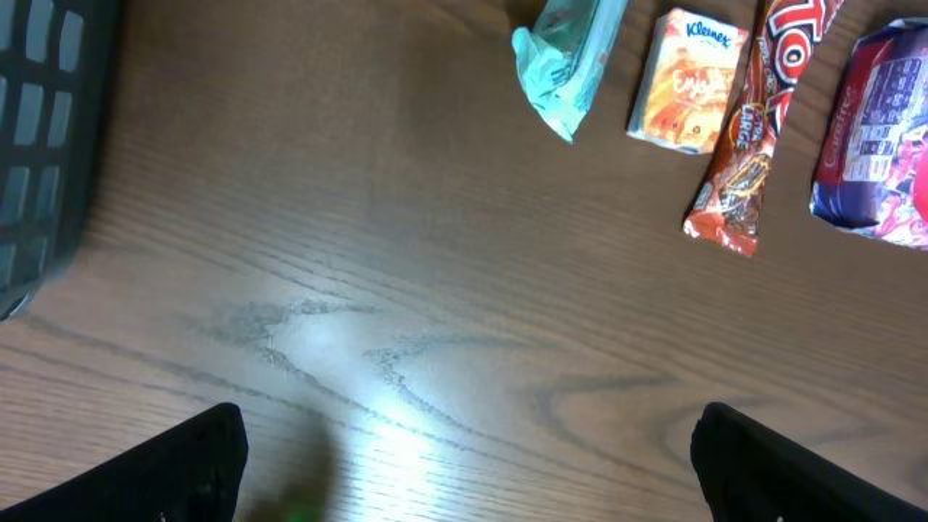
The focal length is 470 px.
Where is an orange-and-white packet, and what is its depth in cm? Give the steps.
Pixel: (682, 106)
Endpoints: (646, 70), (728, 94)
Size in pixels = √((728 − 646)² + (94 − 70)²) = 85 px
True size ≈ 5.2 cm
Depth = focal length × true size ÷ size in pixels = 470 × 5.2 ÷ 85 = 28.8 cm
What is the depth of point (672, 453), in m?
0.358
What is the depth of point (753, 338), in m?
0.349
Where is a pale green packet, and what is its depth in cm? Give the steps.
Pixel: (561, 51)
Endpoints: (512, 40), (602, 73)
Size in pixels = √((602 − 512)² + (73 − 40)²) = 96 px
True size ≈ 5.6 cm
Depth = focal length × true size ÷ size in pixels = 470 × 5.6 ÷ 96 = 27.4 cm
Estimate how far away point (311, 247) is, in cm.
29.8
